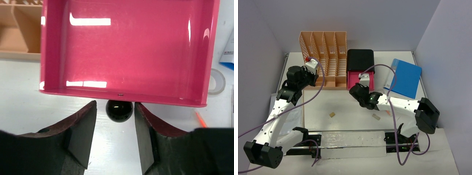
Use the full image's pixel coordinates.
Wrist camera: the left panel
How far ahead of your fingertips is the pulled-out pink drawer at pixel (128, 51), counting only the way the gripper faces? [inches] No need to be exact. Roughly 2 inches
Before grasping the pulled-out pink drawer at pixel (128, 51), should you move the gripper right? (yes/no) Yes
